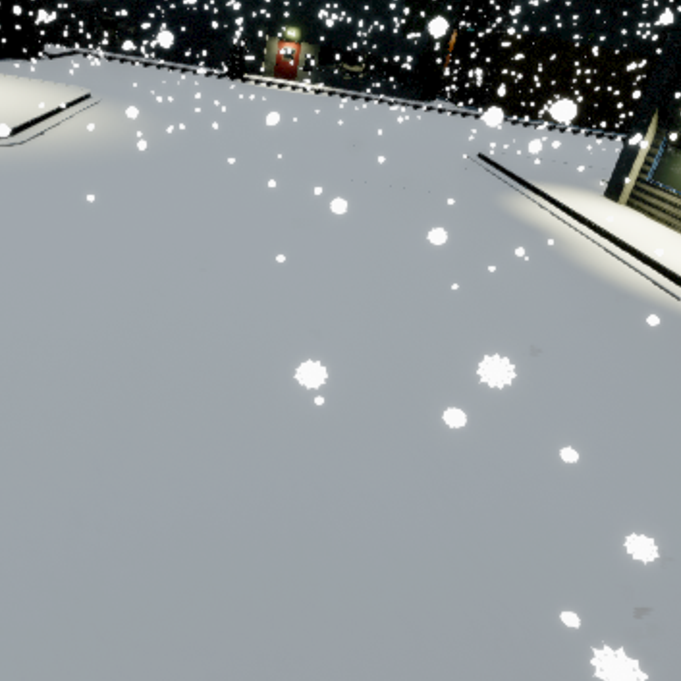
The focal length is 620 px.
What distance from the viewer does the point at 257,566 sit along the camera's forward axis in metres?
4.78

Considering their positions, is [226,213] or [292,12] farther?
[292,12]

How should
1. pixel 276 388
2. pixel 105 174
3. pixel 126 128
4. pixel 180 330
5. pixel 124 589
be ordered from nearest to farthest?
pixel 124 589 < pixel 276 388 < pixel 180 330 < pixel 105 174 < pixel 126 128

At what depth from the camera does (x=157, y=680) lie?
3.81 metres

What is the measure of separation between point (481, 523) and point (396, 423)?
1.52 metres

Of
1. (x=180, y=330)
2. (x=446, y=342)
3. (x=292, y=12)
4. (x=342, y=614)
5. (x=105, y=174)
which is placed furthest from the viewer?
(x=292, y=12)

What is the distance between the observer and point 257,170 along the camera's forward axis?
54.8 ft

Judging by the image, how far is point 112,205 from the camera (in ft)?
38.4

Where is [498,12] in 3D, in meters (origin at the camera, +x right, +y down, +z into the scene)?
(10.60, -22.70, 43.81)

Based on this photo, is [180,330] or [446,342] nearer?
[180,330]

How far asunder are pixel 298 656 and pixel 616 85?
4765 centimetres

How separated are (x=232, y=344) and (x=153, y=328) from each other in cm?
105

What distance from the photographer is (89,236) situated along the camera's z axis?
1002 centimetres

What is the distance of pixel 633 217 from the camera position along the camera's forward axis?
18.8 metres

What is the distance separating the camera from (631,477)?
7136mm

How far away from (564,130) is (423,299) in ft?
119

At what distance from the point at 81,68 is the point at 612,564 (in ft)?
109

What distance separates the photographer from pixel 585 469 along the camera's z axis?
707 centimetres

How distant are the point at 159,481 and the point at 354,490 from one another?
5.88ft

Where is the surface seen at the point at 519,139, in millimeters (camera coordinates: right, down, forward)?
(9193, -10649, 33906)

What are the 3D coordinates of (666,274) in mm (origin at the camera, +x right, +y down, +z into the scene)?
(6830, -1442, 14331)

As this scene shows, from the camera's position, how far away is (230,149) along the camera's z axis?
18596mm

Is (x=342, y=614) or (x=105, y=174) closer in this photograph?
(x=342, y=614)
